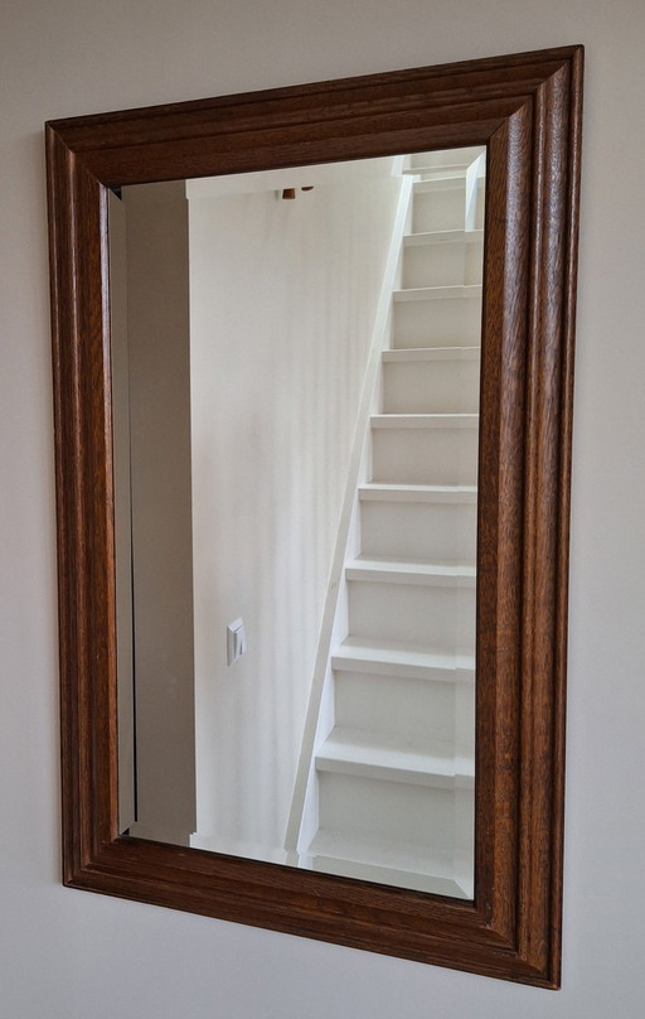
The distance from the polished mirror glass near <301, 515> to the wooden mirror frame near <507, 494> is 0.26 metres.
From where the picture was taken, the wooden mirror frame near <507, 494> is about 1.14 metres away.
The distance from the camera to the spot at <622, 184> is 1.10 metres.
